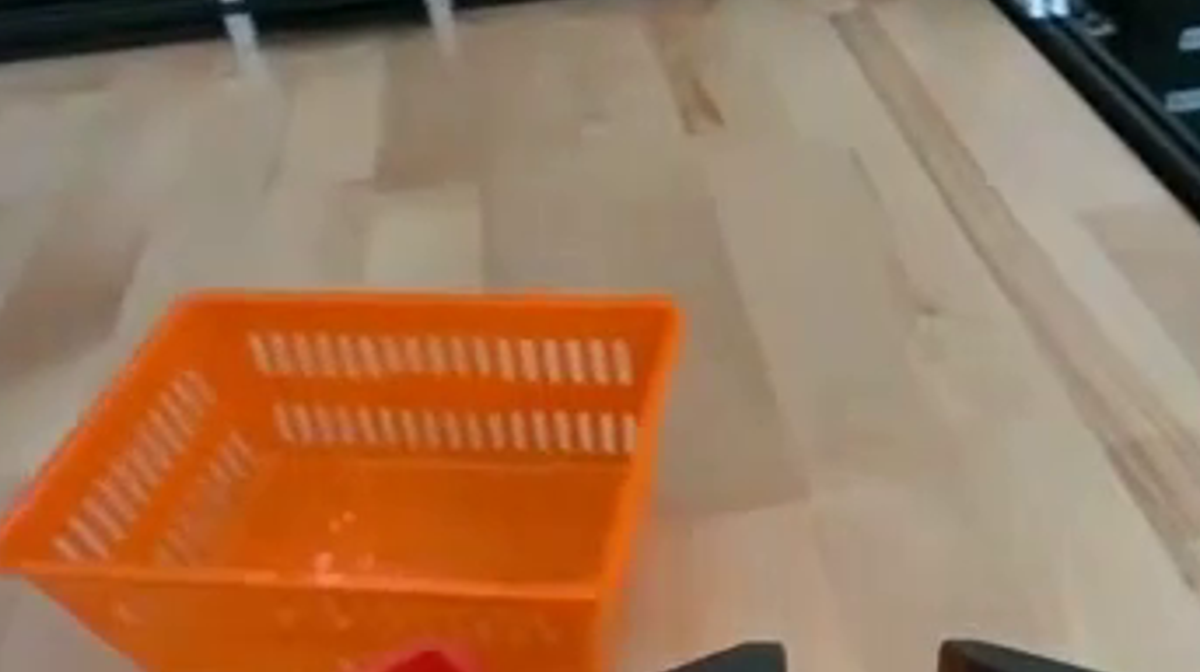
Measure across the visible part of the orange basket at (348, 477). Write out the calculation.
Physical size ≈ 15.6 cm
Edge pixels: (49, 465), (646, 502)
Apparent size = √((646 − 49)² + (502 − 465)²) = 598 px
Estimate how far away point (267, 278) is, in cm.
45.5
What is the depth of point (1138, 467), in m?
0.361
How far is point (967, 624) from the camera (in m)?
0.314
